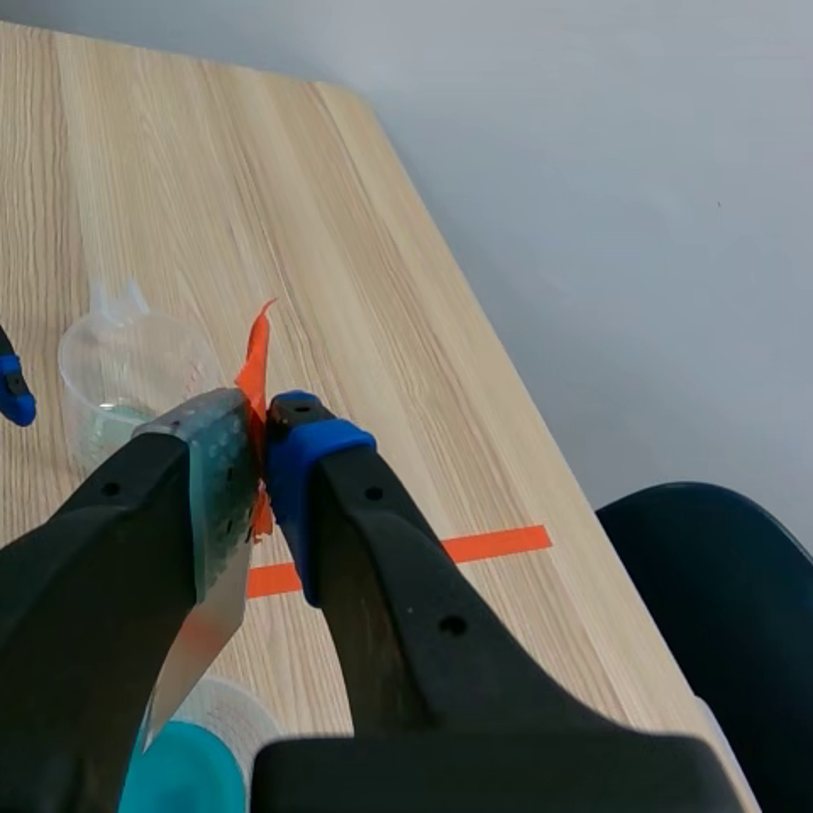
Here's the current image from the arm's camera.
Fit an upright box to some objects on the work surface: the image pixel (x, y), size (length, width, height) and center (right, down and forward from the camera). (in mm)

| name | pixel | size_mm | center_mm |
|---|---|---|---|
| clear plastic cup | [124, 365] | [162, 96, 87] | [-212, -41, 428] |

